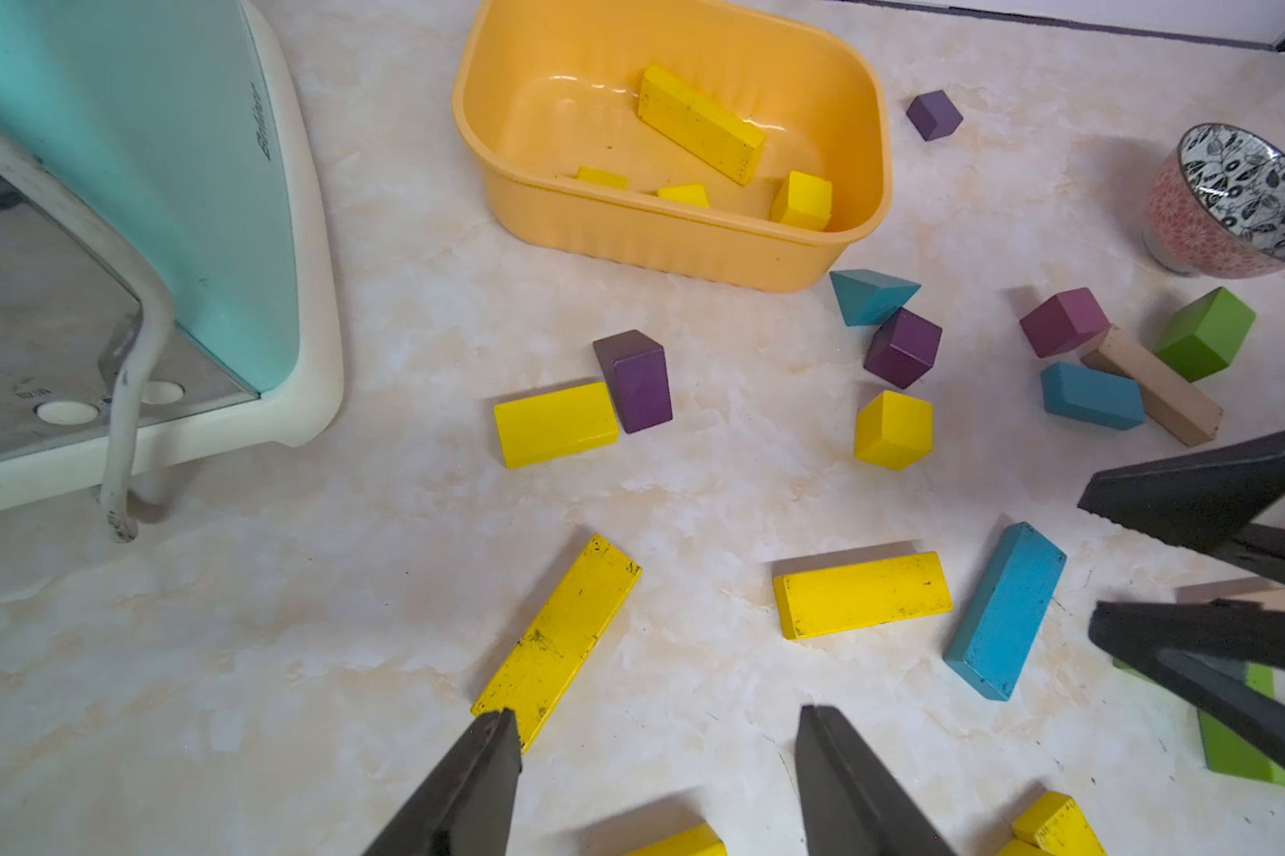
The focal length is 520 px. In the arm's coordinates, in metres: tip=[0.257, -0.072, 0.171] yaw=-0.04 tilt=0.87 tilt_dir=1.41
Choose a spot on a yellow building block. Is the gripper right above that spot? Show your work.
Yellow building block: at (541, 668)
Spot straight below the gripper: (604, 703)
Error right in the picture: about -0.030 m
Error up in the picture: about 0.014 m
Picture right, in the arm's axes = (cos(yaw), sin(yaw)) = (cos(-0.04), sin(-0.04)) = (0.999, -0.040)
Picture up, in the arm's axes = (-sin(yaw), cos(yaw)) = (0.040, 0.999)
Move = error right * picture right + error up * picture up = -0.030 * (0.999, -0.040) + 0.014 * (0.040, 0.999) = (-0.029, 0.015) m
New position = tip + move = (0.257, -0.072) + (-0.029, 0.015) = (0.228, -0.057) m
Length of the move = sqrt((-0.029)^2 + 0.015^2) = 0.033 m
Lined up (within 0.02 m)? 0.033 >= 0.02, so no
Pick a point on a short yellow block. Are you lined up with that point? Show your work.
Short yellow block: at (675, 108)
Spot straight below the gripper: (604, 703)
Error right in the picture: about 0.035 m
Error up in the picture: about 0.337 m
Picture right, in the arm's axes = (cos(yaw), sin(yaw)) = (cos(-0.04), sin(-0.04)) = (0.999, -0.040)
Picture up, in the arm's axes = (-sin(yaw), cos(yaw)) = (0.040, 0.999)
Move = error right * picture right + error up * picture up = 0.035 * (0.999, -0.040) + 0.337 * (0.040, 0.999) = (0.048, 0.335) m
New position = tip + move = (0.257, -0.072) + (0.048, 0.335) = (0.305, 0.263) m
Length of the move = sqrt(0.048^2 + 0.335^2) = 0.338 m
Lined up (within 0.02 m)? 0.338 >= 0.02, so no
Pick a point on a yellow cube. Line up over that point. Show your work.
Yellow cube: at (893, 429)
Spot straight below the gripper: (604, 703)
Error right in the picture: about 0.152 m
Error up in the picture: about 0.127 m
Picture right, in the arm's axes = (cos(yaw), sin(yaw)) = (cos(-0.04), sin(-0.04)) = (0.999, -0.040)
Picture up, in the arm's axes = (-sin(yaw), cos(yaw)) = (0.040, 0.999)
Move = error right * picture right + error up * picture up = 0.152 * (0.999, -0.040) + 0.127 * (0.040, 0.999) = (0.157, 0.121) m
New position = tip + move = (0.257, -0.072) + (0.157, 0.121) = (0.414, 0.049) m
Length of the move = sqrt(0.157^2 + 0.121^2) = 0.198 m
Lined up already (within 0.02 m)? 0.198 >= 0.02, so no
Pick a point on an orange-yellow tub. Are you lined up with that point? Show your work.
Orange-yellow tub: at (556, 60)
Spot straight below the gripper: (604, 703)
Error right in the picture: about -0.046 m
Error up in the picture: about 0.372 m
Picture right, in the arm's axes = (cos(yaw), sin(yaw)) = (cos(-0.04), sin(-0.04)) = (0.999, -0.040)
Picture up, in the arm's axes = (-sin(yaw), cos(yaw)) = (0.040, 0.999)
Move = error right * picture right + error up * picture up = -0.046 * (0.999, -0.040) + 0.372 * (0.040, 0.999) = (-0.031, 0.373) m
New position = tip + move = (0.257, -0.072) + (-0.031, 0.373) = (0.226, 0.301) m
Length of the move = sqrt((-0.031)^2 + 0.373^2) = 0.374 m
Lined up (within 0.02 m)? 0.374 >= 0.02, so no
